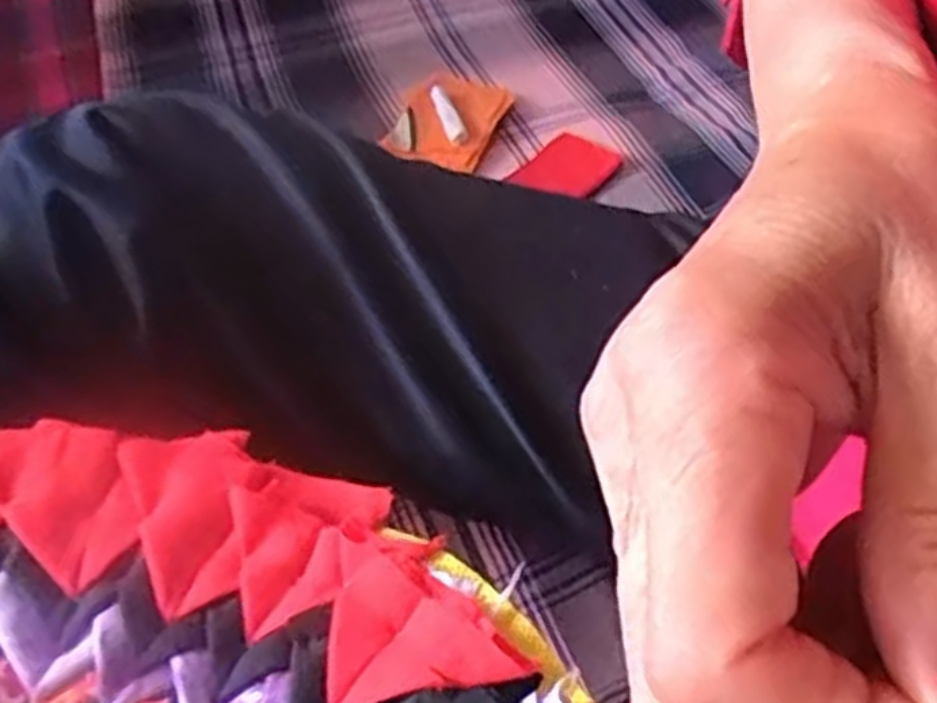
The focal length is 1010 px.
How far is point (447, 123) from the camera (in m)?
0.69
